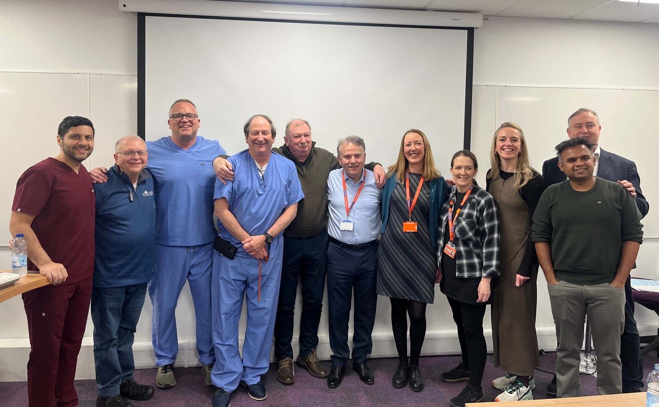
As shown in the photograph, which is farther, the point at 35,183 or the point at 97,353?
the point at 97,353

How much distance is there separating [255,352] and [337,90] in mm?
2090

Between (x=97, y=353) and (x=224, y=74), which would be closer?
(x=97, y=353)

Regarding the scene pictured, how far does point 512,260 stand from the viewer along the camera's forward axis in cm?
252

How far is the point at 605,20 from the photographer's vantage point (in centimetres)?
355

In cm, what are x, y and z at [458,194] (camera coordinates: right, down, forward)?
(83, -6, 257)

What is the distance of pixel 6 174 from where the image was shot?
3037 mm

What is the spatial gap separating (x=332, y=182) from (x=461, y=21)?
5.85 ft

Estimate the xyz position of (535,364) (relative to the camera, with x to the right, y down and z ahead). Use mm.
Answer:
(1327, 1037, 2590)

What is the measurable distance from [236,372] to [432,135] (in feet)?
7.78

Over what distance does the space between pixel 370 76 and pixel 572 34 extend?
6.19 ft

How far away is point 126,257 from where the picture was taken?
93.5 inches

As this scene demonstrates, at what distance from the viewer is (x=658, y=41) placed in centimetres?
364

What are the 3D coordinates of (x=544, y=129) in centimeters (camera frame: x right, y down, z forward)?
(190, -65, 355)

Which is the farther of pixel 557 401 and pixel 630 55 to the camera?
pixel 630 55

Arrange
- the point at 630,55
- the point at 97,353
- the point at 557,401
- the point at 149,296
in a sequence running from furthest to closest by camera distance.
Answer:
the point at 630,55 > the point at 149,296 > the point at 97,353 > the point at 557,401

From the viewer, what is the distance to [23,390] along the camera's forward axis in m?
2.74

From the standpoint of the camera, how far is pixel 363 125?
131 inches

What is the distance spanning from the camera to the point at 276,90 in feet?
10.6

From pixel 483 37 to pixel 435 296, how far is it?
2288mm

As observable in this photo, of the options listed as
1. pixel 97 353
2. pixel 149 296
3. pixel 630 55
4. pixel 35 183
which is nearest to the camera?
pixel 35 183

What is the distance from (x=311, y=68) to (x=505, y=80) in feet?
5.61

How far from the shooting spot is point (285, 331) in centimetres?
303
